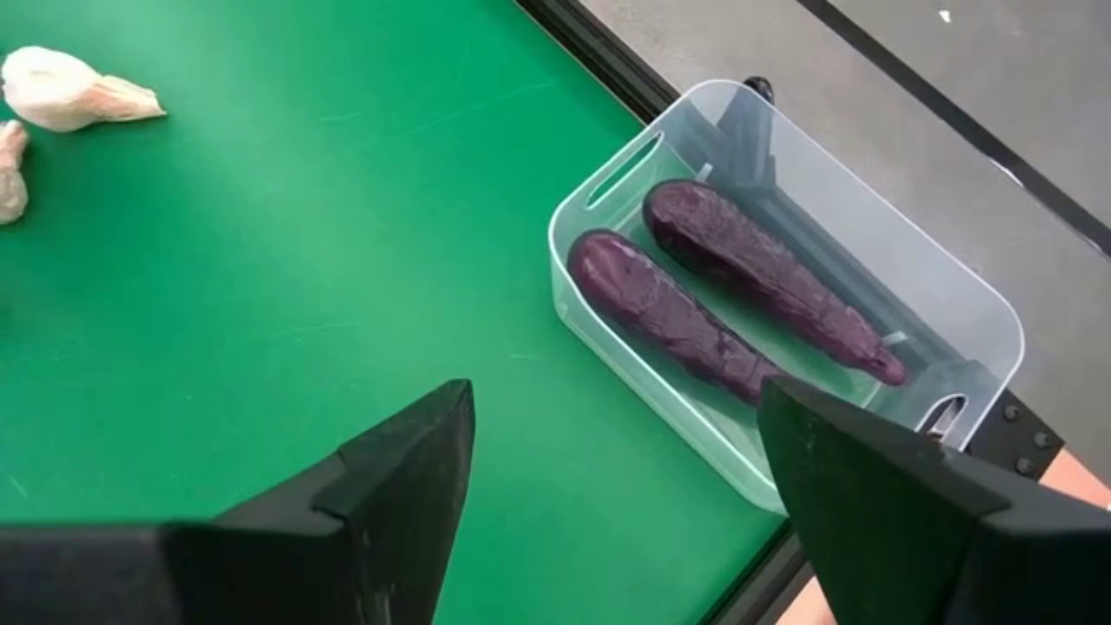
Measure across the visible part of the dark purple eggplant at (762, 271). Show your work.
Actual size ≈ 16.5 cm
Endpoints: (650, 193), (905, 371)
Size in pixels = √((905 − 650)² + (371 − 193)²) = 311 px
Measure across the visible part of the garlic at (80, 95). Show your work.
Actual size ≈ 3.7 cm
Endpoints: (66, 130), (92, 69)
Size in pixels = √((92 − 66)² + (130 − 69)²) = 66 px
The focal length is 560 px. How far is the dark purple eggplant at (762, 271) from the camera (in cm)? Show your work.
Distance = focal length × actual size ÷ size in pixels = 560 × 16.5 ÷ 311 = 29.7 cm
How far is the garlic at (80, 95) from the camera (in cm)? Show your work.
Distance = focal length × actual size ÷ size in pixels = 560 × 3.7 ÷ 66 = 31.4 cm
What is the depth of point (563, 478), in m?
0.29
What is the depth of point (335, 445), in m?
0.29
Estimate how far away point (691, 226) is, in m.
0.30
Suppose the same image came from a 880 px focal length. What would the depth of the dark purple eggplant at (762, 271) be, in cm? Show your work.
Distance = focal length × actual size ÷ size in pixels = 880 × 16.5 ÷ 311 = 46.7 cm
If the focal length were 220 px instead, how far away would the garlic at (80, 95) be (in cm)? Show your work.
Distance = focal length × actual size ÷ size in pixels = 220 × 3.7 ÷ 66 = 12.3 cm
